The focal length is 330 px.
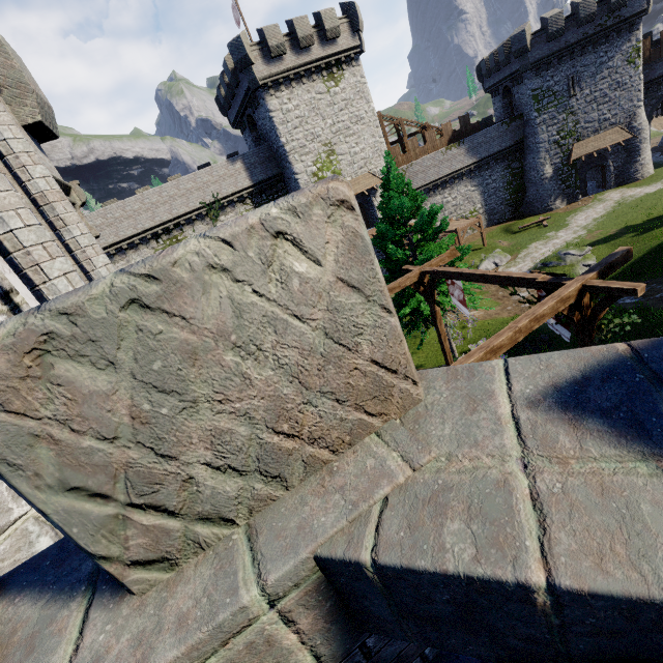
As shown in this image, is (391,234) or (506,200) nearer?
(391,234)

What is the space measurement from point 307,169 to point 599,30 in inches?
1154

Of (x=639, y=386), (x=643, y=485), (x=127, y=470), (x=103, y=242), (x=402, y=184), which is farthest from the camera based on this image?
(x=103, y=242)

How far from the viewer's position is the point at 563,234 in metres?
30.0

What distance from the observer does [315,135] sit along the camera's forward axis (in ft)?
94.2

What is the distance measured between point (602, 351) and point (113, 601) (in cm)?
208

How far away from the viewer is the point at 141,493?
1.08m

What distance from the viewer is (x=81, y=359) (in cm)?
93

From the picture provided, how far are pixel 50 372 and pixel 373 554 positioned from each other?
106 centimetres

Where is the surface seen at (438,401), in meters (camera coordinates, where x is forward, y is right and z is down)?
(1.45, 0.47, 0.31)

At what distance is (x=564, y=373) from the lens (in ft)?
4.32

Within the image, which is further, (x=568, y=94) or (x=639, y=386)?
(x=568, y=94)

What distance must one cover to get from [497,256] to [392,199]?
19.2m

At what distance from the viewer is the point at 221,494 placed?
1198 mm

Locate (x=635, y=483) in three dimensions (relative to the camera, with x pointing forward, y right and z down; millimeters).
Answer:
(891, 817, 408)

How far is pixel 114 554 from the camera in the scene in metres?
1.09

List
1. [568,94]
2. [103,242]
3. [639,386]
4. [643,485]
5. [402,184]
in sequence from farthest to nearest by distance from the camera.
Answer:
[568,94] > [103,242] > [402,184] > [639,386] > [643,485]

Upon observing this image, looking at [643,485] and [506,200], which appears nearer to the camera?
[643,485]

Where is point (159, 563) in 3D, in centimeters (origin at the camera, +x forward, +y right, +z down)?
(116, -60, 81)

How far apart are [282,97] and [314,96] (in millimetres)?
2850

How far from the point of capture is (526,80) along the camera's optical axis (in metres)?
32.4

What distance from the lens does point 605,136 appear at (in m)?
33.4

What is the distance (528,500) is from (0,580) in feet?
7.44
